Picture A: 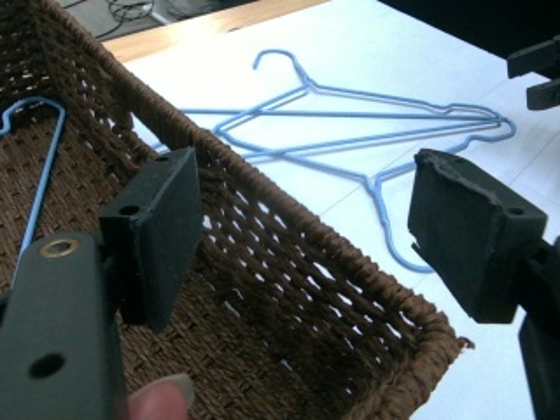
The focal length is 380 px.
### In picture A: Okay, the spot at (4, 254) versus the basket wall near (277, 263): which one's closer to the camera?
The basket wall near (277, 263)

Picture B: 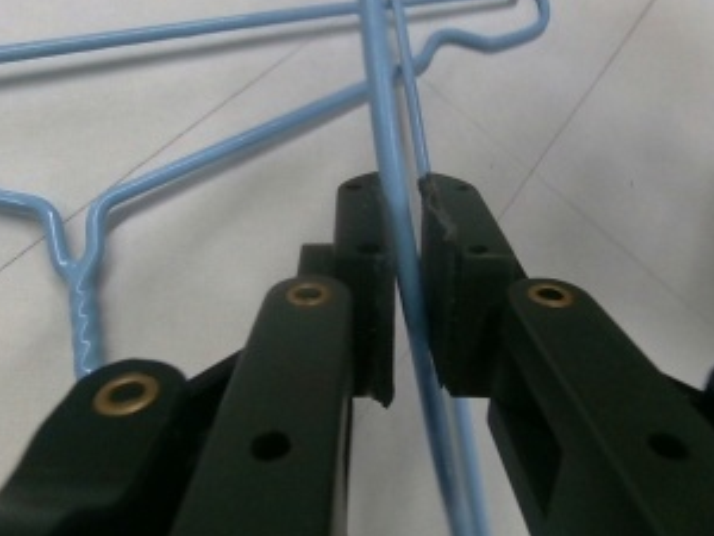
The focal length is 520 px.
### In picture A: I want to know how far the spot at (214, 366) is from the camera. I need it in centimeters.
22 centimetres

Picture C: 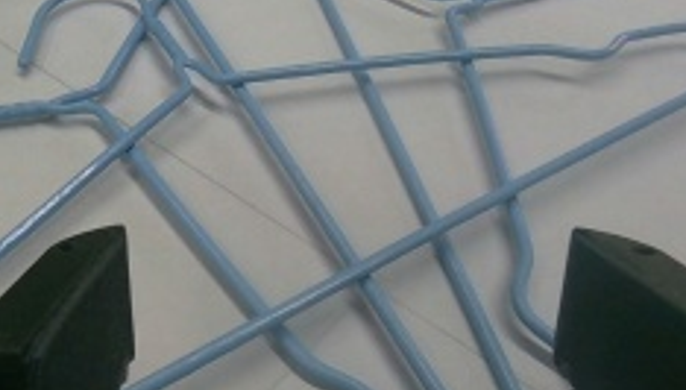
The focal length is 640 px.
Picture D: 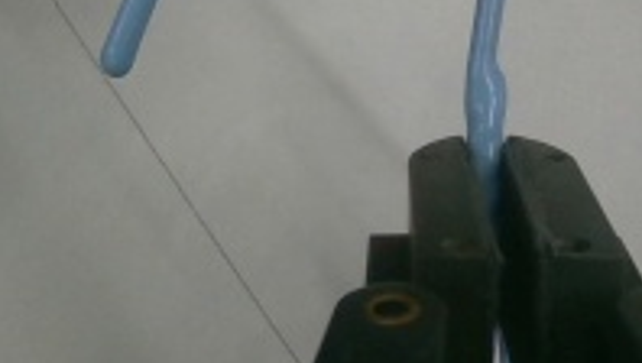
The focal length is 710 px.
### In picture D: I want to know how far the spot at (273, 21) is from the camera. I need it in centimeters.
19 centimetres

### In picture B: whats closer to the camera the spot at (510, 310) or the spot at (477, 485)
The spot at (510, 310)

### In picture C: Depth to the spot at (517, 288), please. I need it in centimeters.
19 centimetres

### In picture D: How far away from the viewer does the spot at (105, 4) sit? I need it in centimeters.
20 centimetres

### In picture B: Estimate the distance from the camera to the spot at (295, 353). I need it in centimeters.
7 centimetres

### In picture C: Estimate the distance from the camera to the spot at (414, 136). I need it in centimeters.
23 centimetres

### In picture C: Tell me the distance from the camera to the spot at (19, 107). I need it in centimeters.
22 centimetres

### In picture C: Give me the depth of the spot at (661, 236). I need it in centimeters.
21 centimetres

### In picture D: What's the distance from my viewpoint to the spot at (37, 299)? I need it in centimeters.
18 centimetres

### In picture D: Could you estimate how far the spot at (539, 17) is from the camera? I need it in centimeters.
18 centimetres

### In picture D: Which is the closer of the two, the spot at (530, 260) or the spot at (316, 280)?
The spot at (530, 260)

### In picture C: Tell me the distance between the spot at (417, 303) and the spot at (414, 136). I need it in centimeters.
7 centimetres

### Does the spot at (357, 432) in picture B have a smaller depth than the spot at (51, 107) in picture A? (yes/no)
Yes

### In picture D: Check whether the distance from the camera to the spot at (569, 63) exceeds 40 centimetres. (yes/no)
No

